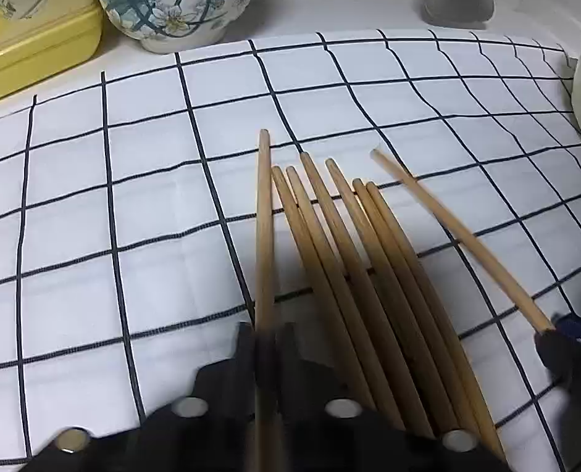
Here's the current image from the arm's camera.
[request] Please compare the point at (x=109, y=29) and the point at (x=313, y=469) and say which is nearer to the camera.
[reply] The point at (x=313, y=469).
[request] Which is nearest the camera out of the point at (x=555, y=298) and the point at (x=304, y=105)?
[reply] The point at (x=555, y=298).
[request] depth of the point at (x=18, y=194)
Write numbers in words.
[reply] Fifteen centimetres.
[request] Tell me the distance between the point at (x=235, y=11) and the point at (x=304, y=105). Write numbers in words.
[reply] Nine centimetres.
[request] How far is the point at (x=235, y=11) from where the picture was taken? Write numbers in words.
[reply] Twenty-two centimetres.
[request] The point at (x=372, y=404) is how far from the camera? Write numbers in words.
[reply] Eleven centimetres.
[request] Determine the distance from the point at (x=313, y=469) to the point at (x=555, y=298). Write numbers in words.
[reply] Fourteen centimetres.
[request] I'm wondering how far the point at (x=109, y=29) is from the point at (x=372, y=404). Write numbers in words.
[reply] Thirty-two centimetres.
